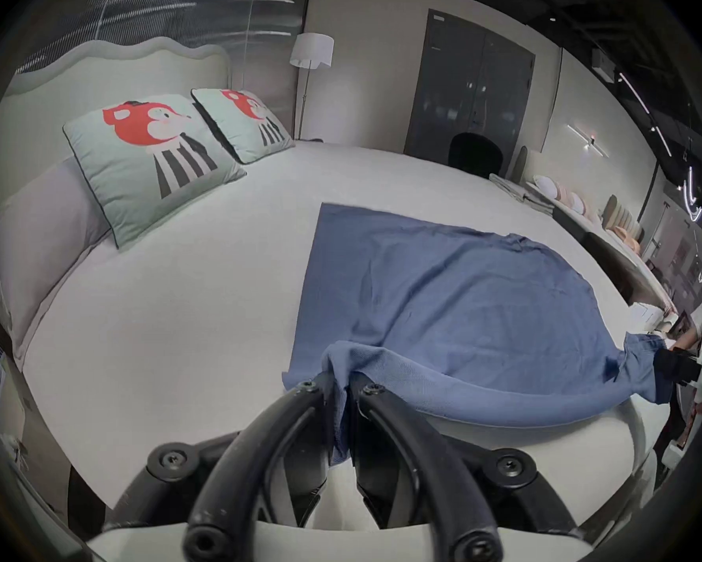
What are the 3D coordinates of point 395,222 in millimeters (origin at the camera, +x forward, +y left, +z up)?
(414, -84, 111)

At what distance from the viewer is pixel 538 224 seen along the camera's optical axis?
0.668 meters

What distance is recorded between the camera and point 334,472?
0.133 meters

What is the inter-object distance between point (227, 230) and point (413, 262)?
0.312 m

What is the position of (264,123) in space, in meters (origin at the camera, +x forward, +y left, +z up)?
(0.731, 0.355, 0.649)

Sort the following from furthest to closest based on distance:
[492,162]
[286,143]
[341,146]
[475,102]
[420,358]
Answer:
[475,102]
[492,162]
[341,146]
[286,143]
[420,358]

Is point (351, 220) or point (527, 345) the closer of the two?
point (527, 345)

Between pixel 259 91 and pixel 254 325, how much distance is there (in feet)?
6.894

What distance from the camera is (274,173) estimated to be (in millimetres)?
597

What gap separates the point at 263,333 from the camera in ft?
0.707

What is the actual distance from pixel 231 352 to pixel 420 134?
2921 millimetres

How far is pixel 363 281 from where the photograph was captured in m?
0.287

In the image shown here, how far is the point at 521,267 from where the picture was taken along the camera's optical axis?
37.1 cm

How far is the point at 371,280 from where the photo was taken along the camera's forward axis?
0.289m

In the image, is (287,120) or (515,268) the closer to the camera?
(515,268)

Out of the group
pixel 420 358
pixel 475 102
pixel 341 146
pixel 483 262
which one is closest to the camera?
pixel 420 358

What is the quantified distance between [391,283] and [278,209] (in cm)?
27.1

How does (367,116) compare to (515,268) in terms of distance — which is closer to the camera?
(515,268)

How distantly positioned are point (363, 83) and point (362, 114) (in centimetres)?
39.5

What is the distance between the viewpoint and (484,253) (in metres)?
0.382

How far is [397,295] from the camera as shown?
0.273 meters

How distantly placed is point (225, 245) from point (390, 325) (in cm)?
27.2

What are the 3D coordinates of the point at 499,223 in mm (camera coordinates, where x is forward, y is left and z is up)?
(543, -429, 164)
